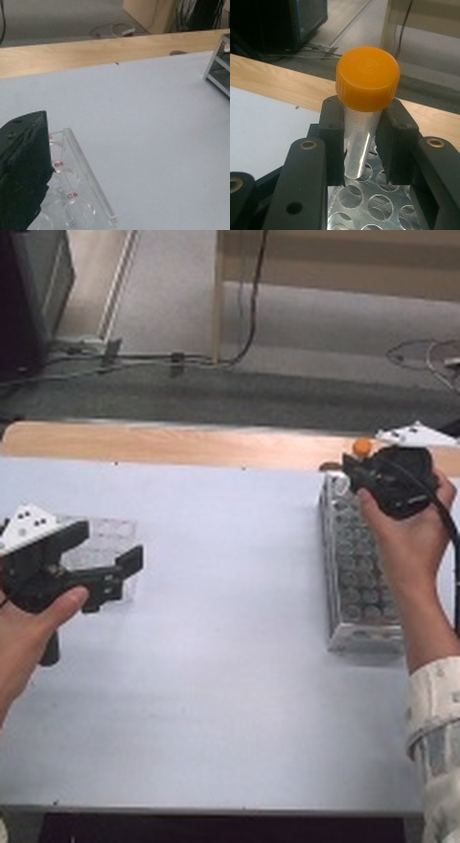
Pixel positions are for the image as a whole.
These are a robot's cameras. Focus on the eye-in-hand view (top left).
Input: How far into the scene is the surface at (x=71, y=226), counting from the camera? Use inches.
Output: 6.1 in
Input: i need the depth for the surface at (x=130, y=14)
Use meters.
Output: 2.343 m
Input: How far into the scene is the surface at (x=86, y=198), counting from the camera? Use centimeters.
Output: 16.9 cm
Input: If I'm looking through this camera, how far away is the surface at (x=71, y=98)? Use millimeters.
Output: 346 mm
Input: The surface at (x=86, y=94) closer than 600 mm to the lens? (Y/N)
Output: Y
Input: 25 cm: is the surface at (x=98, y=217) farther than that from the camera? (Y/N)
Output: N
